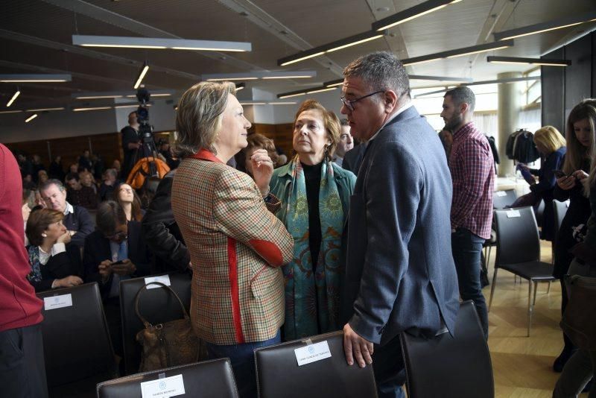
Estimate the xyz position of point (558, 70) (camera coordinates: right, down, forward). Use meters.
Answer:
(5.88, -2.90, 9.66)

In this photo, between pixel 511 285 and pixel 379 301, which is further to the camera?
pixel 511 285

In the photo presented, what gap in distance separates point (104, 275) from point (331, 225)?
1556mm

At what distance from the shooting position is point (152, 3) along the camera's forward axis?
5.59 meters

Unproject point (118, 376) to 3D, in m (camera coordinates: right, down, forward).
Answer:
(-0.89, 0.88, 2.12)

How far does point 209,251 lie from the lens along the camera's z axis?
1365 millimetres

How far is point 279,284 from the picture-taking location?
1.51 meters

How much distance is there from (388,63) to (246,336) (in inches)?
38.6

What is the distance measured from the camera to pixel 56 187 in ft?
11.2

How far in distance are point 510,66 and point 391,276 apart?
46.0 ft

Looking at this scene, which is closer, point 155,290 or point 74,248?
point 155,290

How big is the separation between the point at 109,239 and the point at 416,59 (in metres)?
6.02

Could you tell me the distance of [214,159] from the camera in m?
1.40

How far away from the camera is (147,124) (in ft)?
17.3

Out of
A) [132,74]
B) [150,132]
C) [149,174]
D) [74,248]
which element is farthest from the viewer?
[132,74]

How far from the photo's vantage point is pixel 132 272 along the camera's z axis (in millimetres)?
2494

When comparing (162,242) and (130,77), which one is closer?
(162,242)

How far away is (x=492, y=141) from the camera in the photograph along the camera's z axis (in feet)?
27.8

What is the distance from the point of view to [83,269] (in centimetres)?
264

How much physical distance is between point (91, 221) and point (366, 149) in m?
3.03

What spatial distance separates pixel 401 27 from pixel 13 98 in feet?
26.6

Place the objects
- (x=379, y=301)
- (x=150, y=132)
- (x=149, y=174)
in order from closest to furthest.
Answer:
(x=379, y=301) < (x=149, y=174) < (x=150, y=132)

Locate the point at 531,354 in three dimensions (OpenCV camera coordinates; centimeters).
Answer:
(157, 104, 287)
